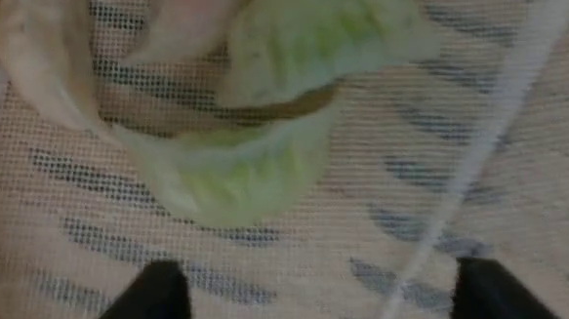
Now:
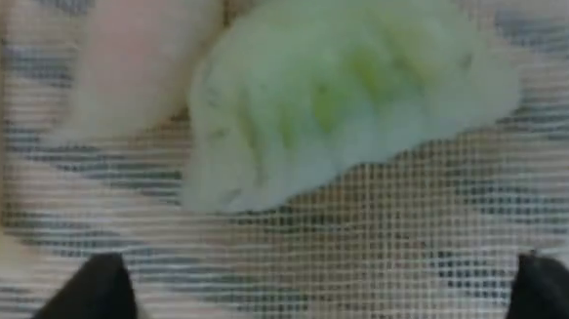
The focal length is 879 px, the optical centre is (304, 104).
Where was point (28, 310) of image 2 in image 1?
[103, 181]
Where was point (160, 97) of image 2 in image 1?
[204, 40]
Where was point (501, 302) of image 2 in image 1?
[425, 185]
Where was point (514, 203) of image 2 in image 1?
[435, 122]
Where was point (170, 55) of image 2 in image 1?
[213, 12]
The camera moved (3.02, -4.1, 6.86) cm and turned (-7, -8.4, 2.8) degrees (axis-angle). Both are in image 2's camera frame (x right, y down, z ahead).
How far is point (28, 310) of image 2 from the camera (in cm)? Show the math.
Same point in image 1: (103, 181)
Lens distortion: small
Corrected for the turn = (103, 181) rotated by (7, 8.4, -2.8) degrees = (237, 79)
Parallax in y = 79 − 310 = -231 px
Pixels from centre = 79 − 104 = -25 px
Depth = (focal length × move down − pixels from centre × move ahead) / parallax = (879 × (-4.1) − (-25) × 6.86) / (-231) = (-3603.9 − (-171.5)) / (-231) = -3432.4 / (-231) = 14.9 cm
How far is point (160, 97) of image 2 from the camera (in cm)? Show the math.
Same point in image 1: (204, 40)
Lens distortion: small
Corrected for the turn = (204, 40) rotated by (7, 8.4, -2.8) degrees = (327, -67)
Parallax in x = 327 − 160 = 167 px
Pixels from centre = 327 − 304 = 23 px
Depth = (focal length × move right − pixels from centre × move ahead) / parallax = (879 × 3.02 − 23 × 6.86) / 167 = (2654.58 − 157.78) / 167 = 2496.8 / 167 = 15.0 cm
